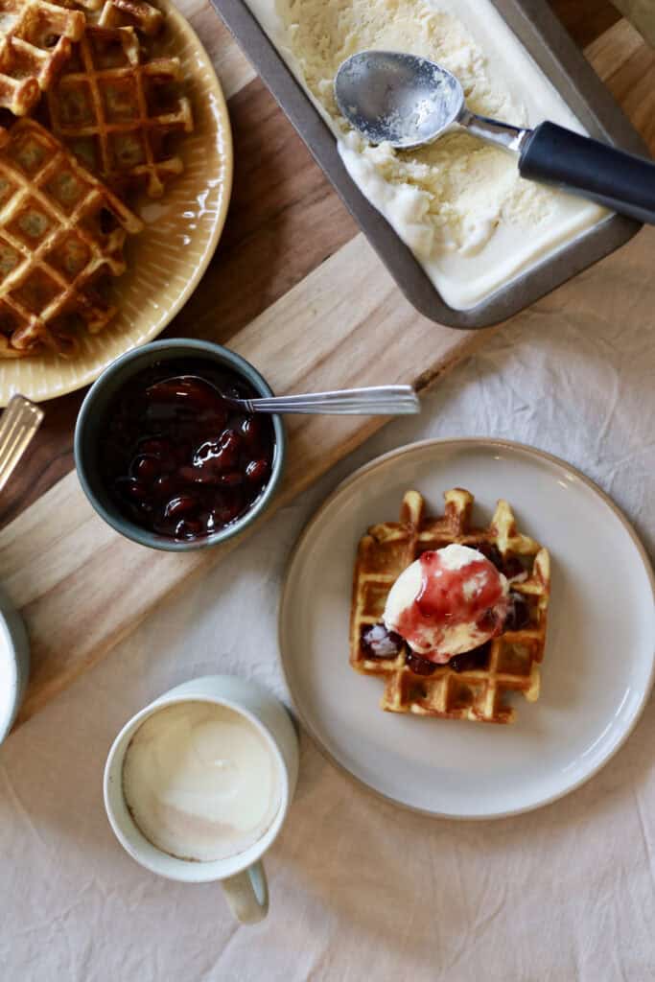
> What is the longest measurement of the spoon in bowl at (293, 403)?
0.127 m.
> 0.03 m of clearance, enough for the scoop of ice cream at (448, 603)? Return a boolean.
False
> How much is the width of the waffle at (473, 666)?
0.101 m.
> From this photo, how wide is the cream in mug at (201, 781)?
0.078 m.
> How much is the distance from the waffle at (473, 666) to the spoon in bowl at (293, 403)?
0.163 m.
